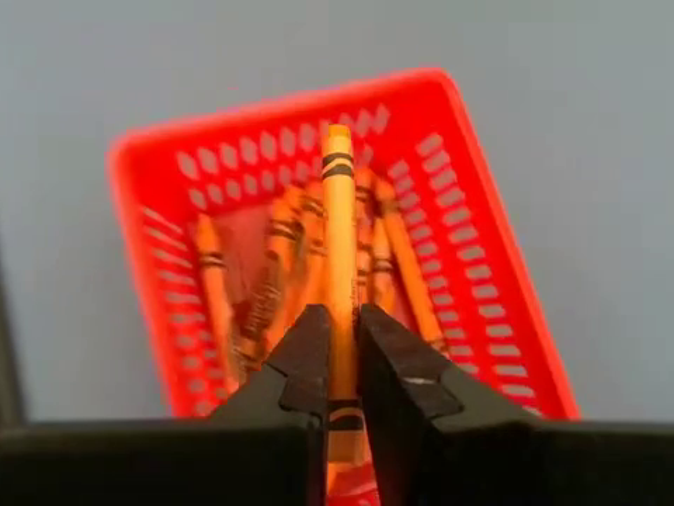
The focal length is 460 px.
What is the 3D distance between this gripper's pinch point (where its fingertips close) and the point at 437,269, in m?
0.09

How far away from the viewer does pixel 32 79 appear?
0.599 ft

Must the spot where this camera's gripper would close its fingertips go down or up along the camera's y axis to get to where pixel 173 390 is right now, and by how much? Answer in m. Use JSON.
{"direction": "down", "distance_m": 0.019}

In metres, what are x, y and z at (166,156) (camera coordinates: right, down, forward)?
(-0.054, -0.030, 0.140)

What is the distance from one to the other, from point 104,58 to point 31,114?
0.127ft

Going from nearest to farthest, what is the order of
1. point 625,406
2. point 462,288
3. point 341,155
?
1. point 341,155
2. point 462,288
3. point 625,406

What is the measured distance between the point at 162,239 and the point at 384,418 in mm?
98

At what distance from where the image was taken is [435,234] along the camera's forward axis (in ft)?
0.59

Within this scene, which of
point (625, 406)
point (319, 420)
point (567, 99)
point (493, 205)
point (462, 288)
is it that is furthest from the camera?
point (567, 99)

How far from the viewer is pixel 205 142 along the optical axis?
5.63 inches

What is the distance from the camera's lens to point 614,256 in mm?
218

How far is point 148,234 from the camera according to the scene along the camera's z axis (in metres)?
0.14

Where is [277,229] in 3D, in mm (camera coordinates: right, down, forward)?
(-24, -9, 183)

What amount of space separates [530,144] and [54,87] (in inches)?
8.41

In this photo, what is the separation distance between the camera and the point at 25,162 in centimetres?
17.7

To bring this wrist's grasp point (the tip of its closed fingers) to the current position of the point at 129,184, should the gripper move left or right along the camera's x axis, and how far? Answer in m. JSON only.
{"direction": "left", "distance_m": 0.063}

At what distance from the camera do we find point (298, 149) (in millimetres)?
165

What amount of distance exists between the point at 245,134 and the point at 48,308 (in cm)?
10.5

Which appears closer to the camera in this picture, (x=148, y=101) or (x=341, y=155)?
(x=341, y=155)

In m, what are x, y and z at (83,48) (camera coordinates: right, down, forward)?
(-0.110, -0.088, 0.188)

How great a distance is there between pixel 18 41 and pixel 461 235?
0.20 meters

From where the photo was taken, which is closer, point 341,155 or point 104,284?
point 341,155

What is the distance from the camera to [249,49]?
0.20 metres

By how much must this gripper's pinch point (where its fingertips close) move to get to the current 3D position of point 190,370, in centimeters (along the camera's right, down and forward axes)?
(-4.8, 1.8, 2.8)

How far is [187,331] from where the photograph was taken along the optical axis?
0.15 m

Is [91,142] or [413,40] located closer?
[91,142]

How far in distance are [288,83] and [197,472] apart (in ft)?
0.63
